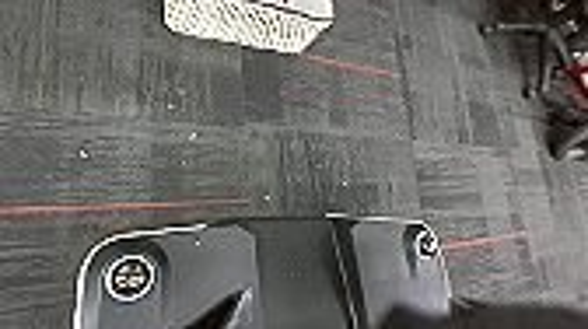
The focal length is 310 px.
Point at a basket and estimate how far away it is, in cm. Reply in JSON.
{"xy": [250, 19], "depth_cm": 77.1}
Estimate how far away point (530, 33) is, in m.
1.663
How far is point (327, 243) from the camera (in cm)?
60.6
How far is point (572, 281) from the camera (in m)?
1.453
